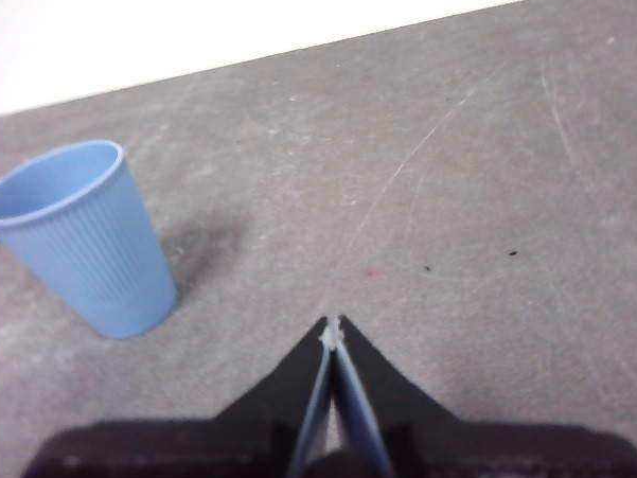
Are the gripper fingertips closer than 34 centimetres to the cup? Write 1 for yes and 0 for no. 1
